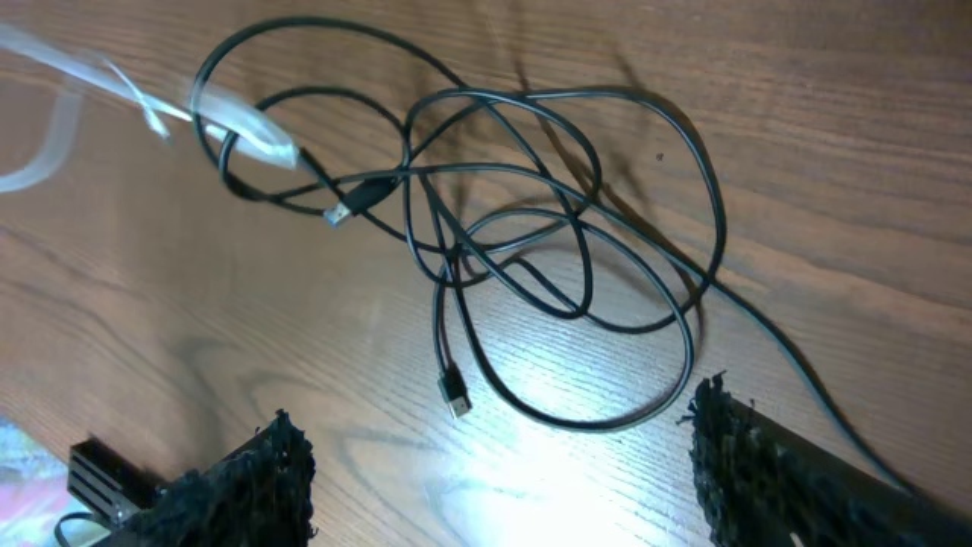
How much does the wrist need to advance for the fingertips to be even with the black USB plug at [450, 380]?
Still 222 millimeters.
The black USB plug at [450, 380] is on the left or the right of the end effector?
Looks like left.
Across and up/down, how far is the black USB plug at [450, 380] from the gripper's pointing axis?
Move 24 millimeters to the left and 151 millimeters down.
